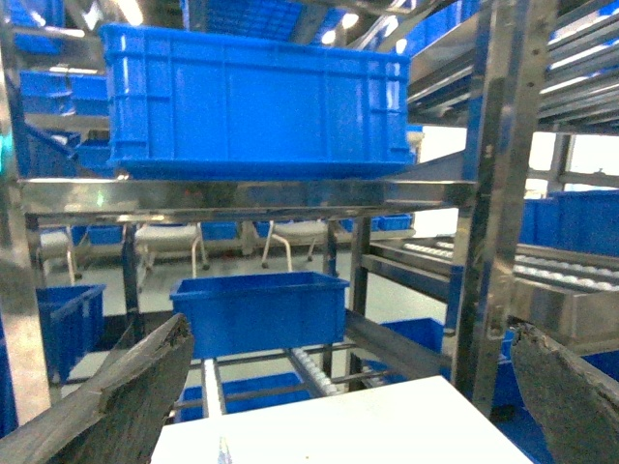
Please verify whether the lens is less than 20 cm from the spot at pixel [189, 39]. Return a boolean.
False
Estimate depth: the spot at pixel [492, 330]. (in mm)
Close to 731 mm.
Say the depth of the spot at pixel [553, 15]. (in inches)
That's 24.0 in.
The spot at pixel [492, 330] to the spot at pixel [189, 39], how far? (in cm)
69.0 cm or so.
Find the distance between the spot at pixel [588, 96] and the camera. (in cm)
Somewhere near 120.6 cm.
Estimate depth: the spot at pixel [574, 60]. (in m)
Close to 0.941 m.
